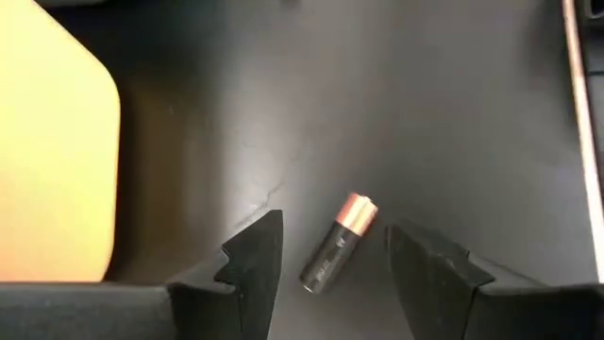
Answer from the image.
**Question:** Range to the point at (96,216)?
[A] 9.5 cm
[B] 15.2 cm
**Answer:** B

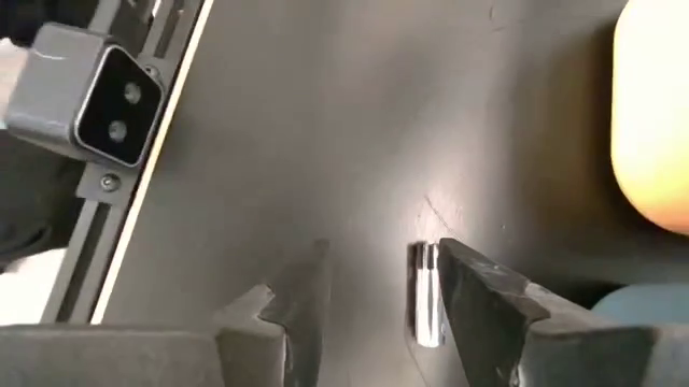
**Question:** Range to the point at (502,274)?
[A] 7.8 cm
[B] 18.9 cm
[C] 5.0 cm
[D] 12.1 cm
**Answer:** A

